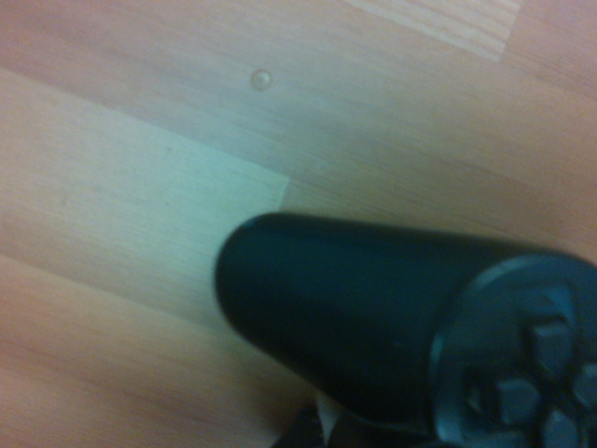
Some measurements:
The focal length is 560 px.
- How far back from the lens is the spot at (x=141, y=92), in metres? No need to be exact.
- About 0.14 m.
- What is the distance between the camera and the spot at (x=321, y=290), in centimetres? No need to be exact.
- It's about 11 cm away.
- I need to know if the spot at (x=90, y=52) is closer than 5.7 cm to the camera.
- no
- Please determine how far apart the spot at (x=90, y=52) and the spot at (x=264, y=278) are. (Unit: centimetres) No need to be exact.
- roughly 7 cm
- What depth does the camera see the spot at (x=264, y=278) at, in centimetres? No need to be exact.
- The depth is 13 cm.
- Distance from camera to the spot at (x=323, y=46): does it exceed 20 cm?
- no
